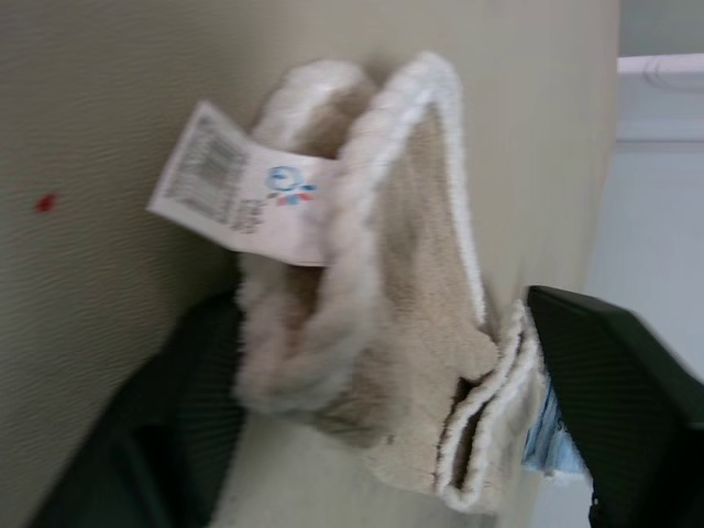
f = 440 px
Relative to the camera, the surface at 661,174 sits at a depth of 0.824 m.
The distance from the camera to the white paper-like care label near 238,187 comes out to 0.082 m.
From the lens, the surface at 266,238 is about 0.081 m away.
